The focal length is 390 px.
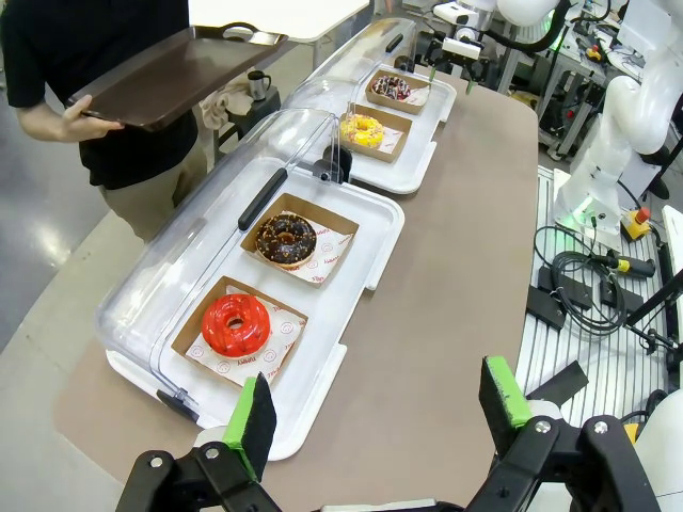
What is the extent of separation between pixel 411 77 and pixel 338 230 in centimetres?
54.1

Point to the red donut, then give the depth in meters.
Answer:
[236, 325], 0.502 meters

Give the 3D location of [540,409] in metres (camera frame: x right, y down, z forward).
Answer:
(0.065, 0.048, 0.107)

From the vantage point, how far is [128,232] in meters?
1.666

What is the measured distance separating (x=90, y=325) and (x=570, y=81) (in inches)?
133.24

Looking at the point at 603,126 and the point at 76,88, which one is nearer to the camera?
the point at 76,88

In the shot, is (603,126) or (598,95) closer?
(603,126)

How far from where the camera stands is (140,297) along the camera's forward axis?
1.197 feet

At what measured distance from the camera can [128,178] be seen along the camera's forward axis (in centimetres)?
80.9

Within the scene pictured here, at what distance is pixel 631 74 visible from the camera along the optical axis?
5.352 ft

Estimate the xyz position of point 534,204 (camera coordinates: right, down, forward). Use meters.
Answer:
(0.406, -0.119, 0.732)

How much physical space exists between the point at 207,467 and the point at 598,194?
1039mm

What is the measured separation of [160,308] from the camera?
360mm

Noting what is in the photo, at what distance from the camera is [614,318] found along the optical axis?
746 mm

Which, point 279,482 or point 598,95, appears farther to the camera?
point 598,95

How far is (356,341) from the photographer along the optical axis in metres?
0.535

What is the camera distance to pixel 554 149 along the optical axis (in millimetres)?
2362

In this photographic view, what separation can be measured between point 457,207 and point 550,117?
2.352 metres
